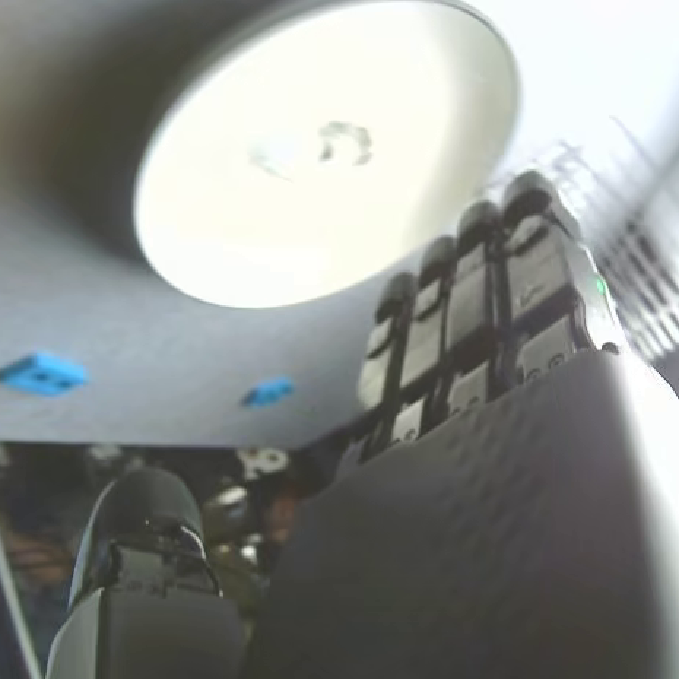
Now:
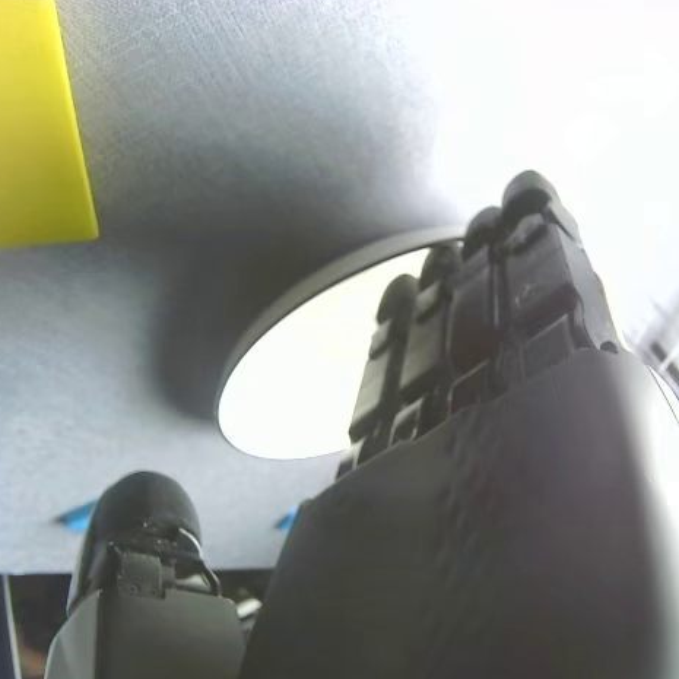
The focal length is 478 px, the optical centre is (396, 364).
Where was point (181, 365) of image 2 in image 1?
[94, 182]
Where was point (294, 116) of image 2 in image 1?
out of view
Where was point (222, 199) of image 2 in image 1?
out of view
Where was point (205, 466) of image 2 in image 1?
[151, 322]
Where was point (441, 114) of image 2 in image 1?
out of view
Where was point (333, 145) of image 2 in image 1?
out of view
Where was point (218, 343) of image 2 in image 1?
[133, 154]
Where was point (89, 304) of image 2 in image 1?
out of view
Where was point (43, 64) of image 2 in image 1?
out of view
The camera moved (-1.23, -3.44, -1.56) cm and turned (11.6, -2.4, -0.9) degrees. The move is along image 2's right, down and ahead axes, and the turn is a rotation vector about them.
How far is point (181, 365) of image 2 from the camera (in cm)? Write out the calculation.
Same point in image 1: (94, 182)
Lens distortion: small
Corrected for the turn = (94, 182) rotated by (-11.6, 2.4, 0.9) degrees = (138, 285)
Shift in y = 285 − 365 = -80 px
Pixels from centre = 285 − 364 = -79 px
Depth = (focal length × move down − pixels from centre × move ahead) ÷ shift = (478 × (-3.44) − (-79) × (-1.56)) ÷ (-80) = (-1644.32 − 123.24) ÷ (-80) = -1767.56 ÷ (-80) = 22.1 cm
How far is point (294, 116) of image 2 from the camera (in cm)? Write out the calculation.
Same point in image 1: out of view, so can't triangulate
Depth by eye ≈ 14.7 cm
